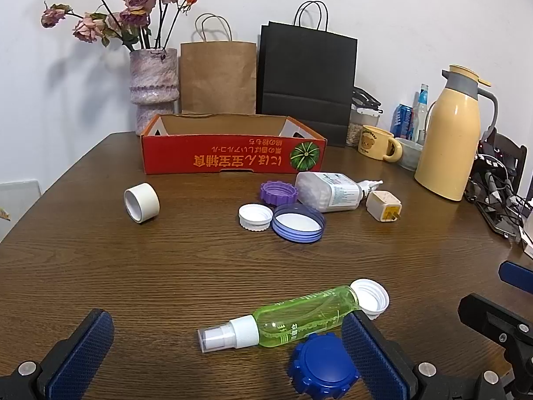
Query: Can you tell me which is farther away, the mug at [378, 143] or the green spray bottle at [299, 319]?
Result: the mug
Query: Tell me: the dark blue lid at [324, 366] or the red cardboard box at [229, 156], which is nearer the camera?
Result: the dark blue lid
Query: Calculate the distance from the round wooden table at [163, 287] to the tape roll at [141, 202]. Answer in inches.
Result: 4.5 in
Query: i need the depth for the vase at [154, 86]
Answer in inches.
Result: 22.2 in
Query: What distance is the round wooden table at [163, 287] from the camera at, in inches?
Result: 9.4 in
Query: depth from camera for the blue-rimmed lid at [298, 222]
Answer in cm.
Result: 32.4 cm
